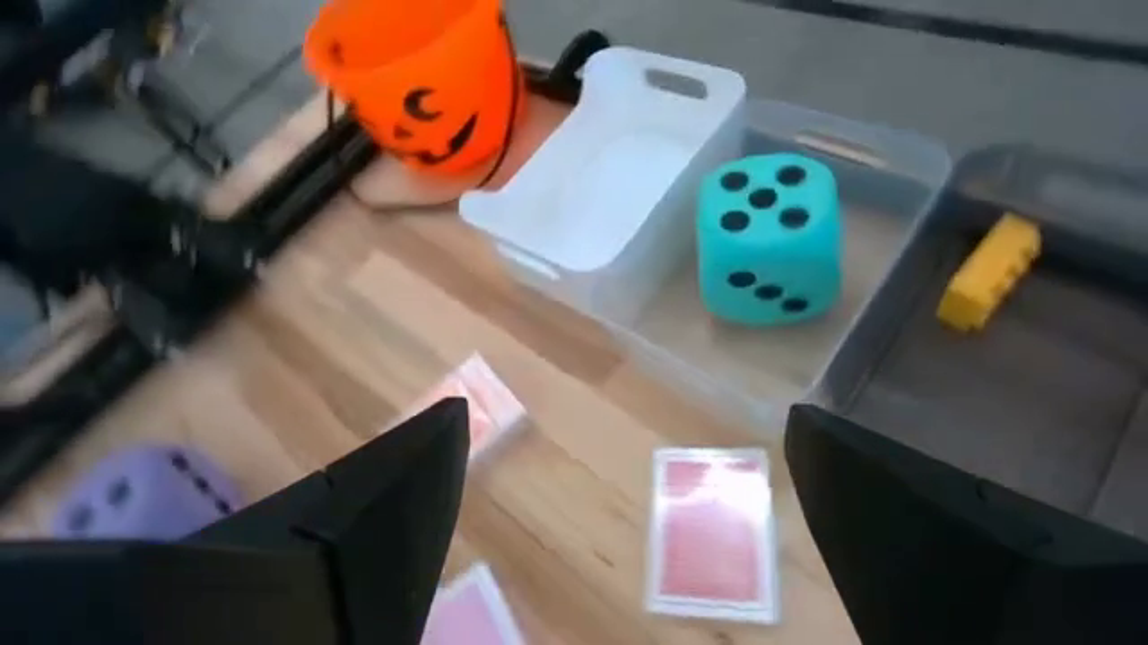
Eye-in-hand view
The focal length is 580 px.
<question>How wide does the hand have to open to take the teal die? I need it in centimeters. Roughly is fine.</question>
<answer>8 cm.</answer>
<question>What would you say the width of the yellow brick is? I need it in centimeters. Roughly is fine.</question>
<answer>3 cm.</answer>
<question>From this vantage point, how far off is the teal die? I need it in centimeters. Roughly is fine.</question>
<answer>32 cm.</answer>
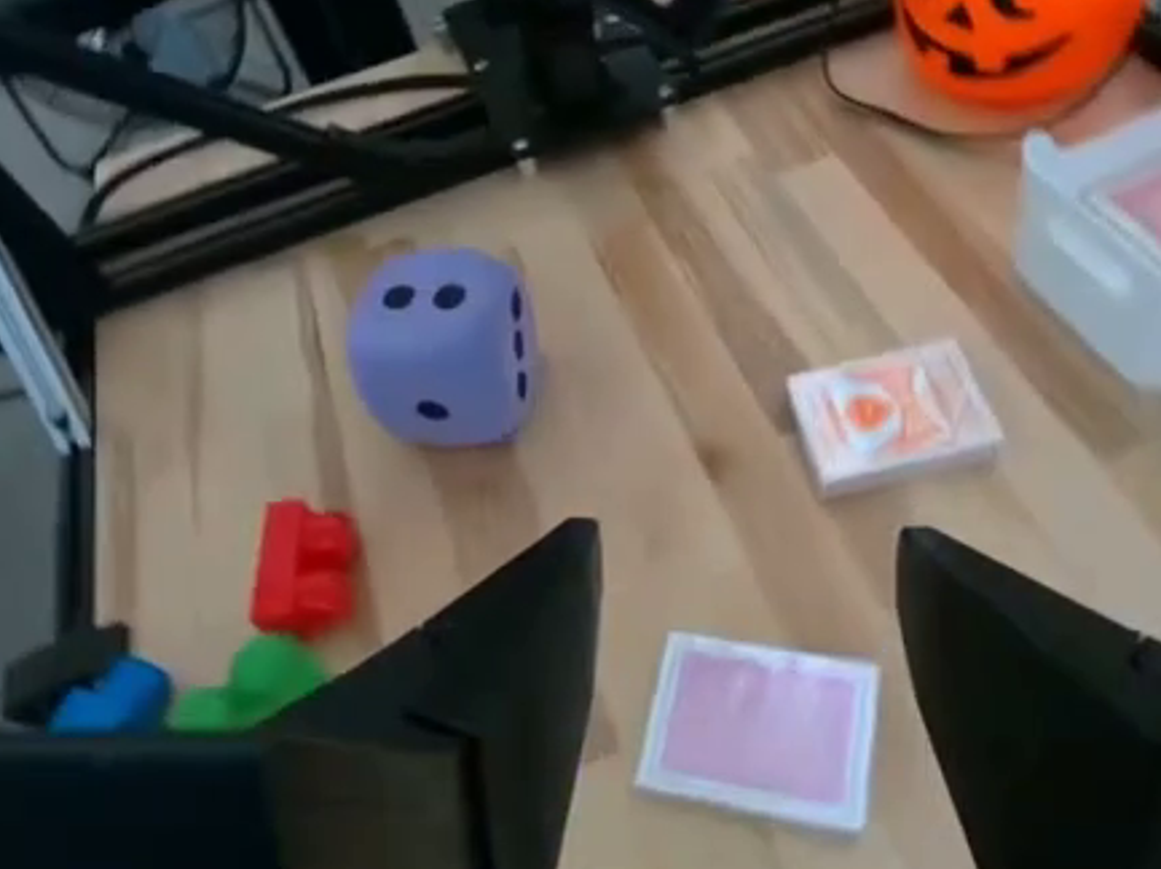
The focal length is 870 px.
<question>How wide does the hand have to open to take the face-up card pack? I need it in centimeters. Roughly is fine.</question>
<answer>9 cm.</answer>
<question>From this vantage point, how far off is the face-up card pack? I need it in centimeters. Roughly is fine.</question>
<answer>44 cm.</answer>
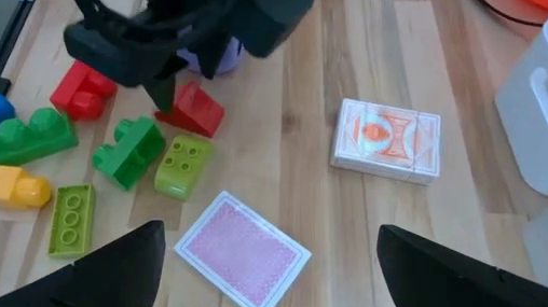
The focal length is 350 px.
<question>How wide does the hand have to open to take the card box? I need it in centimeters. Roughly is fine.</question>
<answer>9 cm.</answer>
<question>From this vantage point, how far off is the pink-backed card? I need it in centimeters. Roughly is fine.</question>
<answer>28 cm.</answer>
